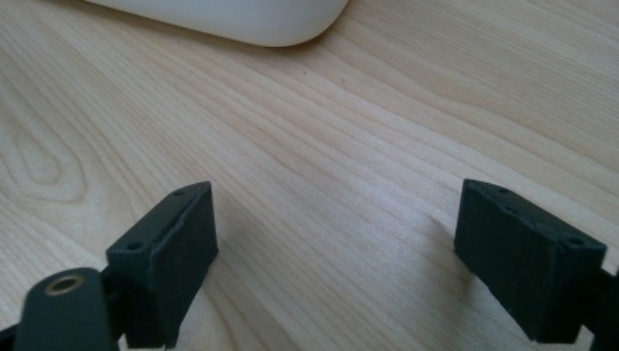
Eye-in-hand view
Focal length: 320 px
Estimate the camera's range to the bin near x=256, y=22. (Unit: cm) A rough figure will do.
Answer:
about 13 centimetres
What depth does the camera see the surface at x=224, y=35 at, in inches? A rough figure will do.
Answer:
about 6 inches
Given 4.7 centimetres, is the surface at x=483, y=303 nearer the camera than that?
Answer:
no
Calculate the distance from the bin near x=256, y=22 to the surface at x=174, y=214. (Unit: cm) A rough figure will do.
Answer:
about 10 centimetres
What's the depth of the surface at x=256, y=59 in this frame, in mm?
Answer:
about 148 millimetres
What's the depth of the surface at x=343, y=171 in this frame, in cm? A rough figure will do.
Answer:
about 12 centimetres
